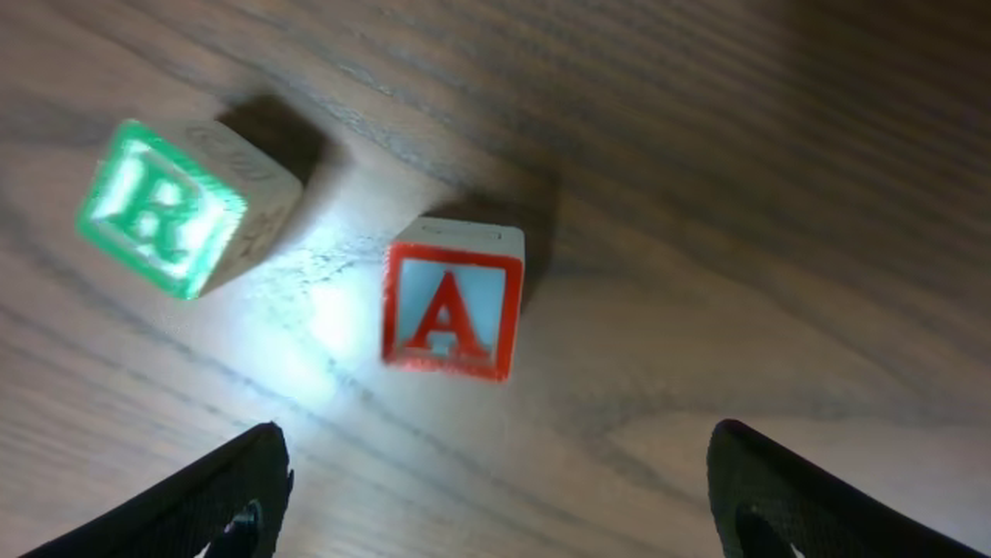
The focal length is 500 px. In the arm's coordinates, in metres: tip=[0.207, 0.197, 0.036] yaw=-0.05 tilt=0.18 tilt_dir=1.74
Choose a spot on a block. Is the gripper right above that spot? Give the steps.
Block: pixel (449, 312)
Going straight down, the gripper lands at: (498, 355)
Error right in the image: about -0.008 m
Error up in the image: about 0.025 m
Image right, in the arm's axes = (cos(yaw), sin(yaw)) = (cos(-0.05), sin(-0.05)) = (0.999, -0.050)
Image up, in the arm's axes = (-sin(yaw), cos(yaw)) = (0.050, 0.999)
Move = error right * image right + error up * image up = -0.008 * (0.999, -0.050) + 0.025 * (0.050, 0.999) = (-0.007, 0.025) m
New position = tip + move = (0.207, 0.197) + (-0.007, 0.025) = (0.200, 0.222) m
Distance to move = sqrt((-0.007)^2 + 0.025^2) = 0.026 m
Lined up (within 0.02 m)? 0.026 >= 0.02, so no
